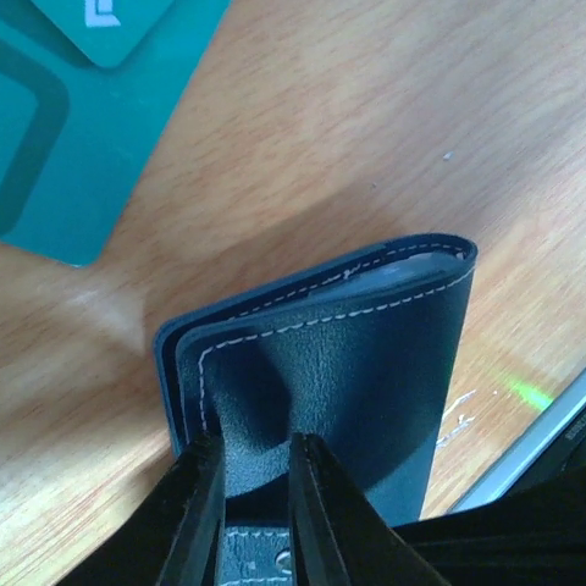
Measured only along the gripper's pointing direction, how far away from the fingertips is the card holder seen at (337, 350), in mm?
approximately 12 mm
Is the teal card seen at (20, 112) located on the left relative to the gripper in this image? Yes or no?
yes
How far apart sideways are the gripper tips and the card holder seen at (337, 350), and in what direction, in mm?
16 mm right
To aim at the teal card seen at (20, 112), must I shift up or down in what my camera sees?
up
